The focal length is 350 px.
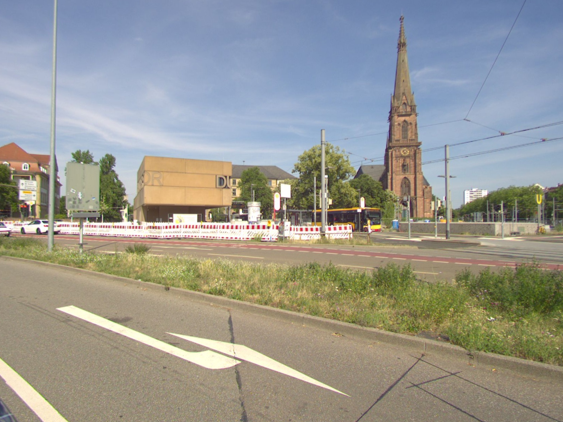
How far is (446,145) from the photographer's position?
92.9ft

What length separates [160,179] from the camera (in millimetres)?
34773

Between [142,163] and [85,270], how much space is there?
2963cm

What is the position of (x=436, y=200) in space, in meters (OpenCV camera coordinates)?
(13.07, -0.89, 30.98)

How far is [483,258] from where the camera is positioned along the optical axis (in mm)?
14730

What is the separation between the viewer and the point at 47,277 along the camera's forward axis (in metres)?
8.36

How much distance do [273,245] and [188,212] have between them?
2227 cm

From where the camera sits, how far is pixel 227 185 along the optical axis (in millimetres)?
37818

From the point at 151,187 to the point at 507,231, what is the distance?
1464 inches

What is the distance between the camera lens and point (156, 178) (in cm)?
3456

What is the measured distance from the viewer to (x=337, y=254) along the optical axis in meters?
15.1

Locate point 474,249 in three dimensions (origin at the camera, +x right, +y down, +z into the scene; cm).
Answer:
(1019, 200, 1955)

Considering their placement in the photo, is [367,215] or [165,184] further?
[367,215]

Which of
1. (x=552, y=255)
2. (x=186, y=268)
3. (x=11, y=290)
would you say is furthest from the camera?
(x=552, y=255)

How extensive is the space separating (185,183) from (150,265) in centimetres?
2697

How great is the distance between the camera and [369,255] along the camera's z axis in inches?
576

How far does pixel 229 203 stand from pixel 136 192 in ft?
50.9

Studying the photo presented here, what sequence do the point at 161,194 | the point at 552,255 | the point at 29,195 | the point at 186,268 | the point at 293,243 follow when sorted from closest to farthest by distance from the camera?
the point at 186,268 → the point at 552,255 → the point at 293,243 → the point at 161,194 → the point at 29,195

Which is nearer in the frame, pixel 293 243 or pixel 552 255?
pixel 552 255

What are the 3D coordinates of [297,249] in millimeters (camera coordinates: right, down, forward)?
(754, 1835, 17528)

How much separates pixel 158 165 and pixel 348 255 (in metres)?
25.7

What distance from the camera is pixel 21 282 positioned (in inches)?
304
